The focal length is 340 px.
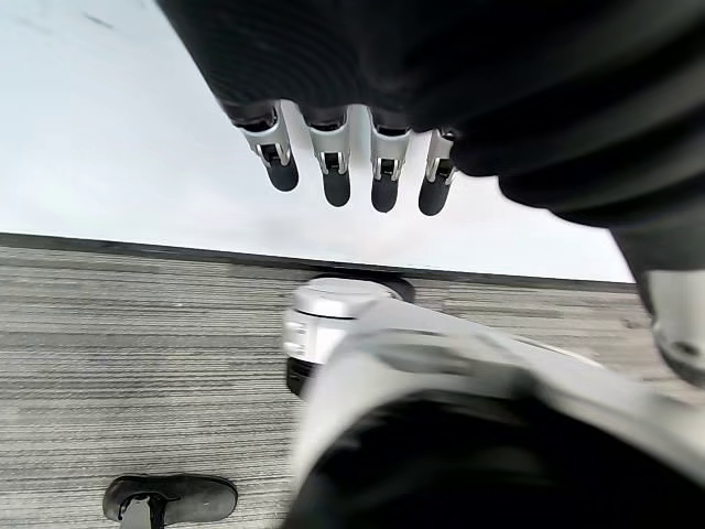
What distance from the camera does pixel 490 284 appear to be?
0.65 m

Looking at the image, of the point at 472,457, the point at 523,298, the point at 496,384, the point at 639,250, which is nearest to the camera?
the point at 639,250

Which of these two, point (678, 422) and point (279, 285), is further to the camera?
point (279, 285)

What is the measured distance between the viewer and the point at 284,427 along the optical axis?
1.929ft

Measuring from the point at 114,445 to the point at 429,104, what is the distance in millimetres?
675

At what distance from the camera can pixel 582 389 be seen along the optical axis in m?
0.13

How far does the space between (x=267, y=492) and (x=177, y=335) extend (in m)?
0.30

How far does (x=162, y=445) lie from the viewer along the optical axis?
0.55 meters

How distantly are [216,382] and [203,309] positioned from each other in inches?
4.81

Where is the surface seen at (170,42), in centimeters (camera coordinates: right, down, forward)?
(-7.6, -9.6, 13.8)

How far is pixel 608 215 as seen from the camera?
0.07m

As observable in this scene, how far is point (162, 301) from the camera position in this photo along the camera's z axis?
544mm

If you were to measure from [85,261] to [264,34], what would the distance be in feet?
1.99

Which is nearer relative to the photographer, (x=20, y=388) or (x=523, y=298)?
(x=20, y=388)

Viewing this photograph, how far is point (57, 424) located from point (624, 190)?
2.337 ft

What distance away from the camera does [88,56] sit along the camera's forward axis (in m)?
0.14

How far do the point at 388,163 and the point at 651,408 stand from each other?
136mm

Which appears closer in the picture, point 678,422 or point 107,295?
point 678,422

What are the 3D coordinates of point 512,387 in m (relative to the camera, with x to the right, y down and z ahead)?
(0.057, 0.038, 0.129)

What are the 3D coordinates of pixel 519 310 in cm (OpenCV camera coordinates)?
(30.3, 5.0, 65.8)

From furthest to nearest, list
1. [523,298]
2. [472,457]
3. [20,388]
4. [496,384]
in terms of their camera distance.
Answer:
[523,298]
[20,388]
[496,384]
[472,457]

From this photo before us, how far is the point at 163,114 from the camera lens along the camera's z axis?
167 millimetres

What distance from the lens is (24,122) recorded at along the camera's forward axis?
0.16m
